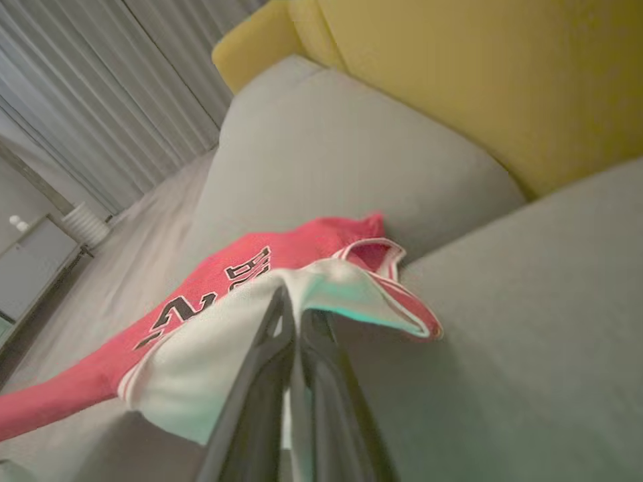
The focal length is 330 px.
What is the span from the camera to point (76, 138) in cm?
314.8

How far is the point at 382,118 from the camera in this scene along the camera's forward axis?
0.614m

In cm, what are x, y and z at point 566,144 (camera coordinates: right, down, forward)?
(25.6, -10.0, 36.7)

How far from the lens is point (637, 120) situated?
1.054 ft

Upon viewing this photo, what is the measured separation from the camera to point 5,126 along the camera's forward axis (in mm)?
2784

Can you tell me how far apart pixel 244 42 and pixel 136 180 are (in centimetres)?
198.1

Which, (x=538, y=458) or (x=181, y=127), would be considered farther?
(x=181, y=127)

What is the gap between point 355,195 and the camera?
45.0 centimetres

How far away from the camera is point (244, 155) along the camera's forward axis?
934mm

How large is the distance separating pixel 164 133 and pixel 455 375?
145.48 inches

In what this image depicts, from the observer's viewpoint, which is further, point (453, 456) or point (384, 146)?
point (384, 146)

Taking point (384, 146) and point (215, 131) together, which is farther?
point (215, 131)

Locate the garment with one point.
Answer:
(241, 261)

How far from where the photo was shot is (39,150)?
306.0cm

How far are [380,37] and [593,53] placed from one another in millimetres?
511

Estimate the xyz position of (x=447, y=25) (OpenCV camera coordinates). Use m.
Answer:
(0.155, -0.268, 0.438)

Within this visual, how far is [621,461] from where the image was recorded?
5.17 inches

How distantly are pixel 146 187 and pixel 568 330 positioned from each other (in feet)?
12.947
